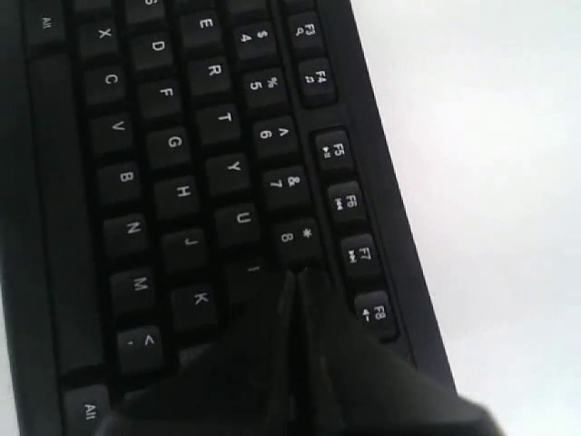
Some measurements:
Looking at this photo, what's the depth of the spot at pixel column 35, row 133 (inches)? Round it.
Approximately 6in
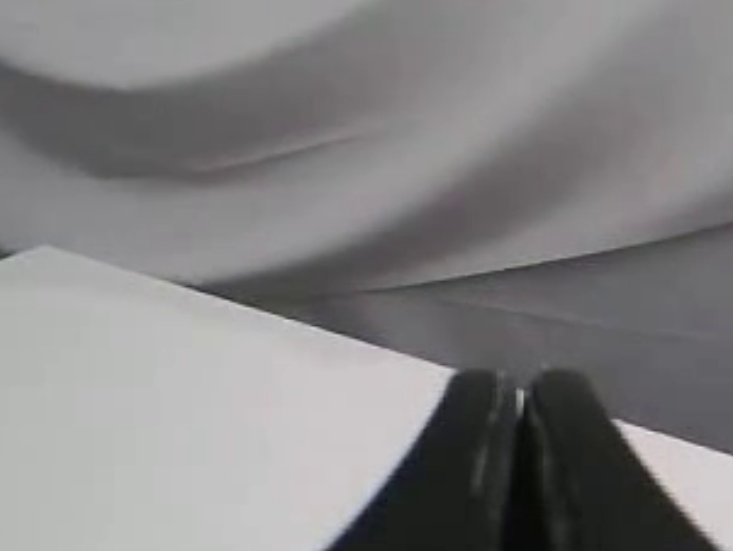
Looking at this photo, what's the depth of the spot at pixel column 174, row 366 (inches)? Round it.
Approximately 37in
